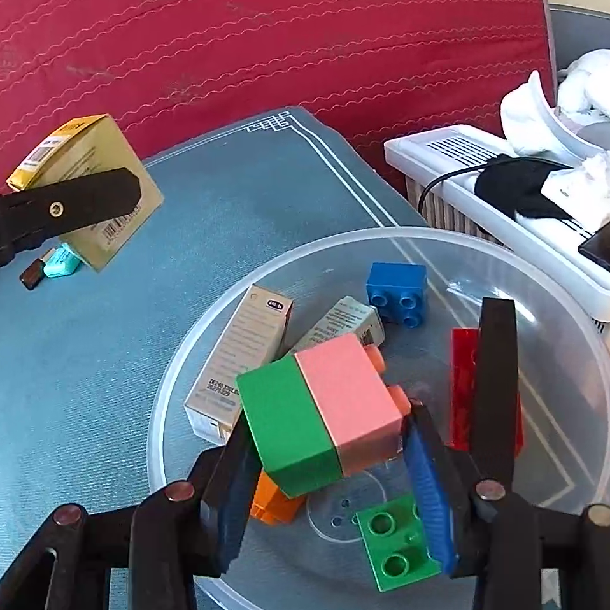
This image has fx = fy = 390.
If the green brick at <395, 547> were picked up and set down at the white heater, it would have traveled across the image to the right.
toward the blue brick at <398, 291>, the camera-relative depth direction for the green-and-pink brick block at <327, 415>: farther
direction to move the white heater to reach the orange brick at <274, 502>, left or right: left
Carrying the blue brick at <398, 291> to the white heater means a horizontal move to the right in the frame.
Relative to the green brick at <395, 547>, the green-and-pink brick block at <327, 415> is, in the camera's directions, 0.022 meters left, 0.052 meters up and 0.017 meters back.
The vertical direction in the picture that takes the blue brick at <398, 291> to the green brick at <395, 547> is down.
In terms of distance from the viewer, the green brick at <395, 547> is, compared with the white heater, closer.
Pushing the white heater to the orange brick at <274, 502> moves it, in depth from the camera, closer
